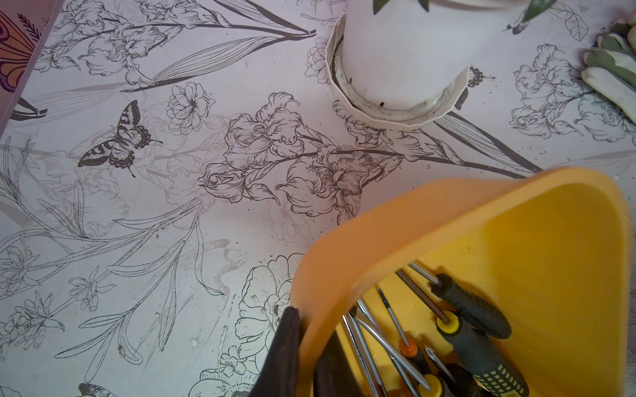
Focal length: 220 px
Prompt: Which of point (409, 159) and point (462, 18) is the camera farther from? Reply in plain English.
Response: Of point (409, 159) and point (462, 18), the camera is farther from point (409, 159).

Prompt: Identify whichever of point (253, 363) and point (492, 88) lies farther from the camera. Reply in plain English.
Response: Between point (253, 363) and point (492, 88), the more distant from the lens is point (492, 88).

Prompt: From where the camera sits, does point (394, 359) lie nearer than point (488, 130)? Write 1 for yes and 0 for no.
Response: 1

